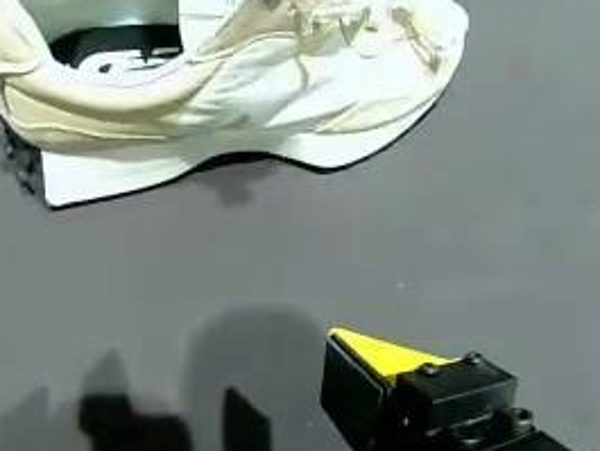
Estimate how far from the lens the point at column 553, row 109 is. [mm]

Roughly 350 millimeters

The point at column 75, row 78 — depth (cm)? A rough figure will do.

Roughly 17 centimeters

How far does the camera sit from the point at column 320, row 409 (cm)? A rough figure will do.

Roughly 23 centimeters

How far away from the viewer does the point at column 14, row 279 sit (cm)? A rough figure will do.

Roughly 21 centimeters

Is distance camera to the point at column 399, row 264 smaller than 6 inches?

No

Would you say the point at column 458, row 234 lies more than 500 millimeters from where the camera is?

No

